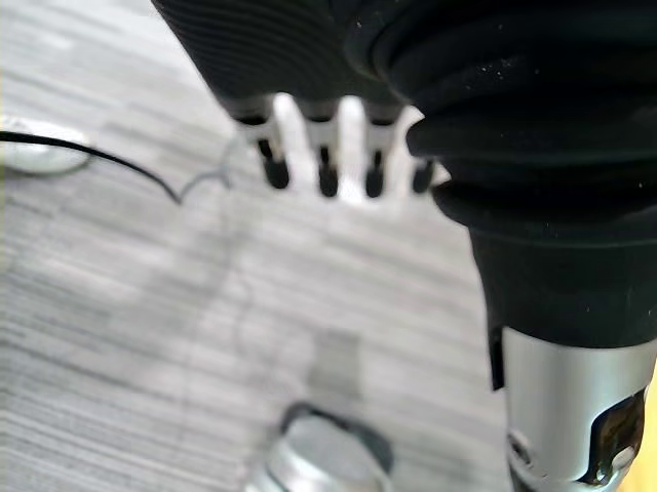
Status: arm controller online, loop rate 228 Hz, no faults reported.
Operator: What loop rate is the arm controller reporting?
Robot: 228 Hz
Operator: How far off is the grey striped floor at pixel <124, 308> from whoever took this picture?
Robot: Approximately 469 millimetres
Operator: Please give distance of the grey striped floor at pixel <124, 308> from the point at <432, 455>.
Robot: Approximately 512 millimetres
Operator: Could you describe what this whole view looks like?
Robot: A black and silver robotic hand reaches in from the top and right, seen close up above a grey streaky surface. A blurry silver and black object sits near the bottom, and a dark cable runs in from the left past a pale rounded object. Most of the background is out of focus.
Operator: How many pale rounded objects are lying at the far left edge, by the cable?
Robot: Just one
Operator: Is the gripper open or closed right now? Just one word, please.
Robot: Open
